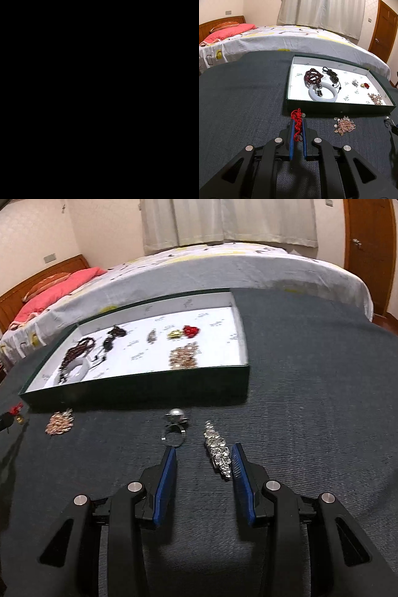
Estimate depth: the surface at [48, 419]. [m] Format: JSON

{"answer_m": 0.188}

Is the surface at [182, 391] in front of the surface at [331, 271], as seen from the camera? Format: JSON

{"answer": true}

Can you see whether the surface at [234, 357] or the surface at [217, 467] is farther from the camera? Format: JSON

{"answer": "surface at [234, 357]"}

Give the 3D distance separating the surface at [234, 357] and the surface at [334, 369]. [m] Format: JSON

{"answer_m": 0.115}

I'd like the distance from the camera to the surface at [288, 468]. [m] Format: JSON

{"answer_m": 0.113}

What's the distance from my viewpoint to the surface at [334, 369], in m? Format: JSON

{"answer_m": 0.164}

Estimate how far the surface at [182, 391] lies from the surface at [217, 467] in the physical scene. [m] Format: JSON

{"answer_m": 0.070}

